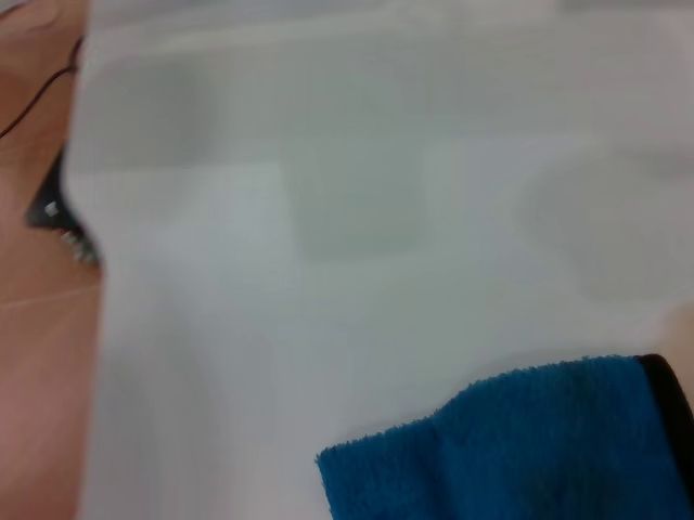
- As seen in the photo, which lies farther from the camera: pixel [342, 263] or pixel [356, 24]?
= pixel [356, 24]
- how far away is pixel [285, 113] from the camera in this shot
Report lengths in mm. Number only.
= 299
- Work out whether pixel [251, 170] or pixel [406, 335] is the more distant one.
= pixel [251, 170]
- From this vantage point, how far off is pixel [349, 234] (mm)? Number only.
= 264
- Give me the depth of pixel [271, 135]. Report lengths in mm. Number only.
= 295
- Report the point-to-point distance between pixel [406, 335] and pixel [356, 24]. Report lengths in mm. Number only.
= 163
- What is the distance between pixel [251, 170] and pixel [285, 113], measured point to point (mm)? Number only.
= 33
